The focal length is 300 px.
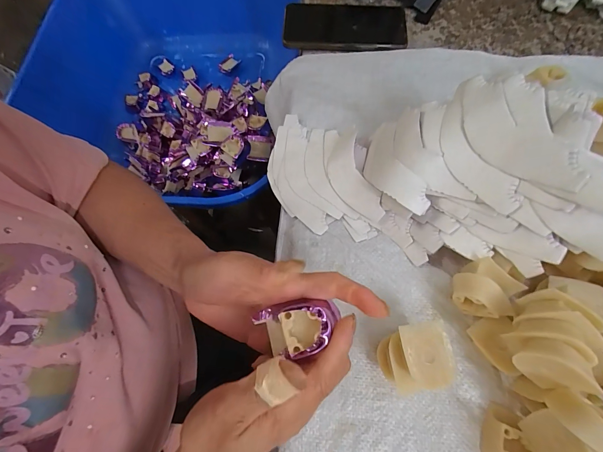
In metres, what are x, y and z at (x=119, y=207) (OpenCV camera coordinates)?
(-0.157, -0.016, 0.259)

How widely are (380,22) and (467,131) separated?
25.4 cm

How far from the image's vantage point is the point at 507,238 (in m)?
0.244

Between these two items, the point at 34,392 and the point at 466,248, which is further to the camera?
the point at 466,248

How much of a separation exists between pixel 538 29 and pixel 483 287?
1.336 feet

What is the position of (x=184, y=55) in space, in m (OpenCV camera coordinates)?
(-0.298, -0.434, 0.762)

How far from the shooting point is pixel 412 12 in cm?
42.6

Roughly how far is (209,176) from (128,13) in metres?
0.528

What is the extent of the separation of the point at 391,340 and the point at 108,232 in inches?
10.30

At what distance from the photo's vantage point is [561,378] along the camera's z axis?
0.673ft

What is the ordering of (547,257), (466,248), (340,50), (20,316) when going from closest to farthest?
(20,316) → (547,257) → (466,248) → (340,50)

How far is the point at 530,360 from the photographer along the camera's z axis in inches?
8.11

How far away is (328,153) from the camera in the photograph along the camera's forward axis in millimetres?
334

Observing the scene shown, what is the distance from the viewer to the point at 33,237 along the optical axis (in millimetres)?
192

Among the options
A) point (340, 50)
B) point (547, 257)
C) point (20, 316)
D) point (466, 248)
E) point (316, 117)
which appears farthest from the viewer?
point (340, 50)

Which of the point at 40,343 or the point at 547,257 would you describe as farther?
the point at 547,257

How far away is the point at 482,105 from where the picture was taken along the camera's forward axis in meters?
0.237

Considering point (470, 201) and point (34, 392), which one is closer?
point (34, 392)

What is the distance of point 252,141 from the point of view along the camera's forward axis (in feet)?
1.512

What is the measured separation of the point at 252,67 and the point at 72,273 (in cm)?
67.0

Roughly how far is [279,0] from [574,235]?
0.681m

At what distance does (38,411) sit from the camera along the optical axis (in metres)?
0.178

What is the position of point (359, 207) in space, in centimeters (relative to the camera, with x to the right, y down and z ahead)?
(5.9, -1.8, 30.3)
